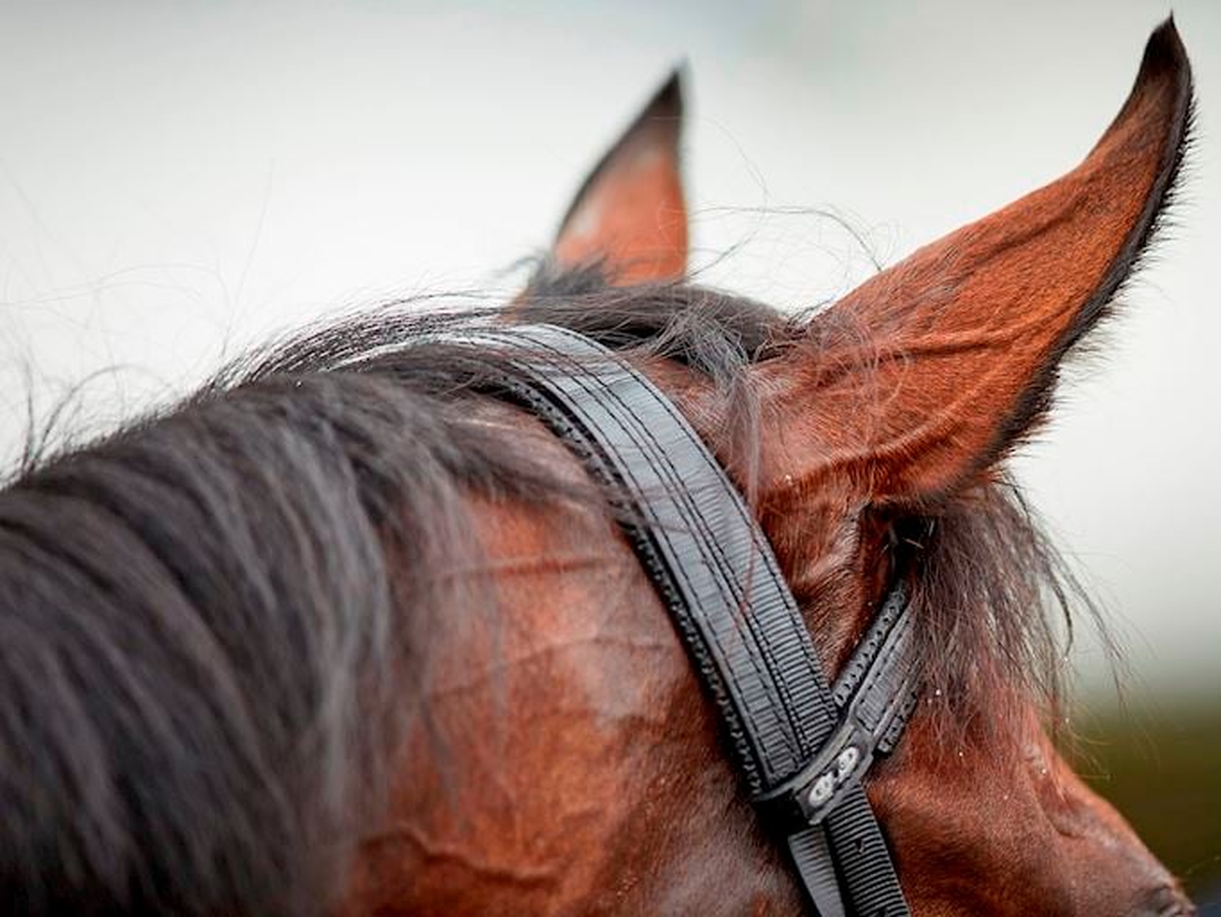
camera range to the surface at [17, 694]	53.4 centimeters
the buckle depth	62.3 centimeters
line length the buckle @ [819, 781] to the surface at [783, 720]	2.1 centimeters
3D distance between the surface at [699, 674] and the surface at [17, 694]	18.7 centimeters
the surface at [783, 720] camera distance	61.9 centimeters
the surface at [557, 384] observed depth	63.6 centimeters
